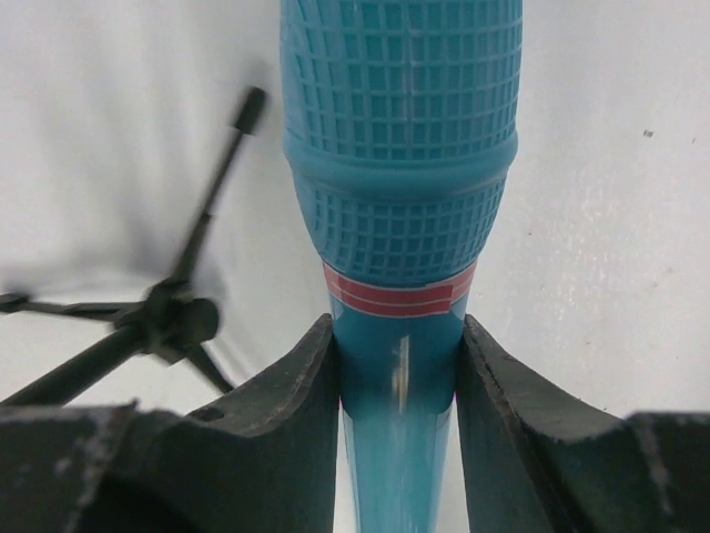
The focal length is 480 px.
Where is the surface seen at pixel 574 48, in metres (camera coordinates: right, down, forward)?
(0.094, -0.093, 0.195)

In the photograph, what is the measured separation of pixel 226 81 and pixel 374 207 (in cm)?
18.6

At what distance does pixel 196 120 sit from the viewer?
24.7 centimetres

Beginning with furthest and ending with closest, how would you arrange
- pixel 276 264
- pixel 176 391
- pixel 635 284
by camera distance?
pixel 176 391 → pixel 276 264 → pixel 635 284

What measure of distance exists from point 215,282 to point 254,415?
0.210 metres

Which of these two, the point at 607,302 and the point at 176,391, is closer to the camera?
the point at 607,302

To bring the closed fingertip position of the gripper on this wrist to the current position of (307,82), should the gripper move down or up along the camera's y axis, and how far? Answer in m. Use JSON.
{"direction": "up", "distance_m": 0.047}

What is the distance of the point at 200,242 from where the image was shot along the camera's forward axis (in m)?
0.250

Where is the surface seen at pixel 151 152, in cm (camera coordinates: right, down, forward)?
(-10.5, -5.9, 25.9)

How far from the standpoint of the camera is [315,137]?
0.081 meters

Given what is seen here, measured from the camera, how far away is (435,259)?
90 mm

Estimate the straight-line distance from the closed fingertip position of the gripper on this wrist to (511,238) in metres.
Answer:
0.104

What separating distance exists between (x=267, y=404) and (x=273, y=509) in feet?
0.062

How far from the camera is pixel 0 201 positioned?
29.2 centimetres

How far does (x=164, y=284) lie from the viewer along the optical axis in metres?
0.247

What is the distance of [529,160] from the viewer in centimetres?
21.3

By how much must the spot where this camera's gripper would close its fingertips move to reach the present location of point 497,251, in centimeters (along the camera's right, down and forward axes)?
(5.6, -2.5, 8.1)

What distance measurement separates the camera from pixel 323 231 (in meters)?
0.093

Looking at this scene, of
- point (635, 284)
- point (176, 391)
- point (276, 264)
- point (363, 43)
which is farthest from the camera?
point (176, 391)

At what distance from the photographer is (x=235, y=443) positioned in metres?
0.048

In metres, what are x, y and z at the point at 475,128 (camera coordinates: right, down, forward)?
(0.020, -0.023, 0.076)

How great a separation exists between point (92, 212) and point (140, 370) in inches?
3.88

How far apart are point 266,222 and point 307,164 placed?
175 mm

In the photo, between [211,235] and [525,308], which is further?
[211,235]

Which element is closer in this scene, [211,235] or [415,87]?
[415,87]

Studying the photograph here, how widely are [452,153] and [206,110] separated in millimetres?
199

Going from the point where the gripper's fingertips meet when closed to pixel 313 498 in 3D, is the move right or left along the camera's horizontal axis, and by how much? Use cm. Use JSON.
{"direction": "left", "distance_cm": 2.2}
